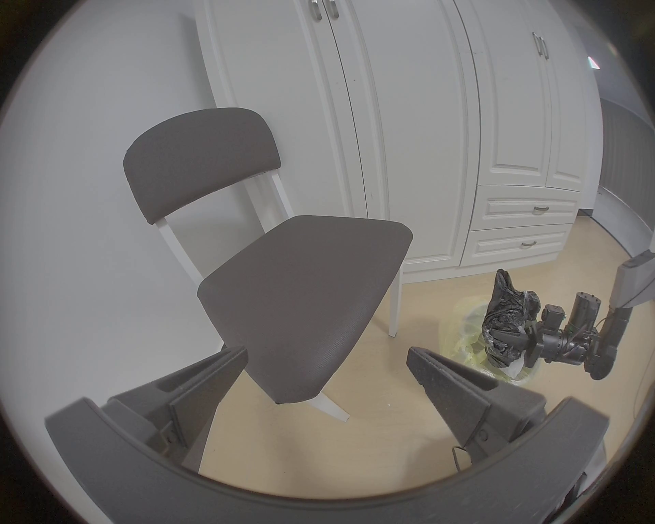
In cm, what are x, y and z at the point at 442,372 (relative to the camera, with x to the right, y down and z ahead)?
(4.6, 4.4, 5.5)

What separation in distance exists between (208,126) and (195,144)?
57mm

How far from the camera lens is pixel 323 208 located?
1.937 ft

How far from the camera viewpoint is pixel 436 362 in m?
0.065

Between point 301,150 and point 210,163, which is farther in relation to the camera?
point 301,150

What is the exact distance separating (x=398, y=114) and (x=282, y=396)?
0.644 m

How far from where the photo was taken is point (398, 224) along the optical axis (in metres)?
0.370

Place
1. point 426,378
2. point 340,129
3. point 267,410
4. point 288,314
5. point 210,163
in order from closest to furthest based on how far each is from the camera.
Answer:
point 426,378
point 288,314
point 210,163
point 340,129
point 267,410

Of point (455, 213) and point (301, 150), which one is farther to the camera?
point (455, 213)

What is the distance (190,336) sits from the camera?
1.561ft

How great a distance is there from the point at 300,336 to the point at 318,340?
0.025m

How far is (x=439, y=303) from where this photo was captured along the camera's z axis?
660mm

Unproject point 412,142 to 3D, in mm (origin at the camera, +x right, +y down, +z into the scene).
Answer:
(249, -351, 424)

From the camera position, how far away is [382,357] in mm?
552

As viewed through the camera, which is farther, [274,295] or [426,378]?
[274,295]

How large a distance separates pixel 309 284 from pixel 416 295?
24.63 inches

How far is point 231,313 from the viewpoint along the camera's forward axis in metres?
0.262

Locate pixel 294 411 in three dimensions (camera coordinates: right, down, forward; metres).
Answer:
(-0.104, 0.482, 0.461)

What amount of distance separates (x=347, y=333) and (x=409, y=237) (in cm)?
23.5

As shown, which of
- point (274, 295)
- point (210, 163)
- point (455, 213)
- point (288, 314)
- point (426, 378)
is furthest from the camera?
point (455, 213)

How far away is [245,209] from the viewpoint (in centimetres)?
84.6

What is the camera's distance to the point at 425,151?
0.433 m

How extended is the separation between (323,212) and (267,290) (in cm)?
39.4
